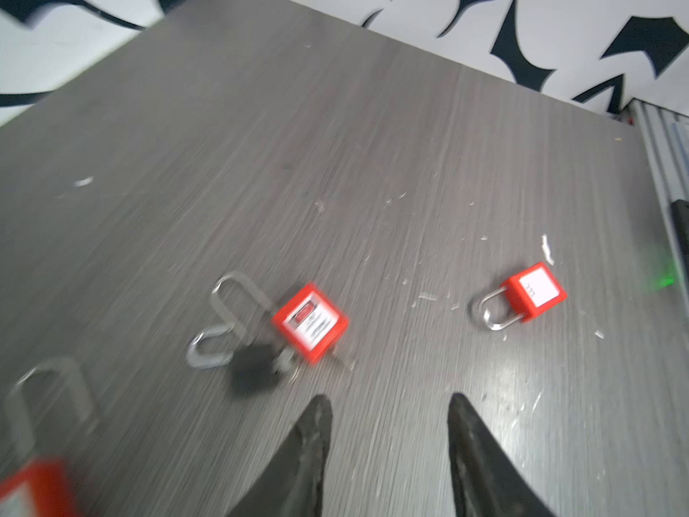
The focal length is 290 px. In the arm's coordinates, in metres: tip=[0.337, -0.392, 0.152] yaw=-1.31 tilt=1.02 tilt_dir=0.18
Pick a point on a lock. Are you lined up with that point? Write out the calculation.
Lock: at (532, 289)
Spot straight below the gripper: (359, 425)
Offset right in the image ≈ 0.155 m
Offset up in the image ≈ 0.100 m
Image right, in the arm's axes = (cos(yaw), sin(yaw)) = (cos(-1.31), sin(-1.31)) = (0.258, -0.966)
Image up, in the arm's axes = (-sin(yaw), cos(yaw)) = (0.966, 0.258)
Move = offset right × image right + offset up × image up = 0.155 × (0.258, -0.966) + 0.100 × (0.966, 0.258) = (0.137, -0.124) m
Goal = tip + move = (0.337, -0.392) + (0.137, -0.124) = (0.474, -0.516) m
Length of the move = √(0.137² + (-0.124)²) = 0.185 m
Lined up (within 0.02 m)? 0.185 ≥ 0.02, so no
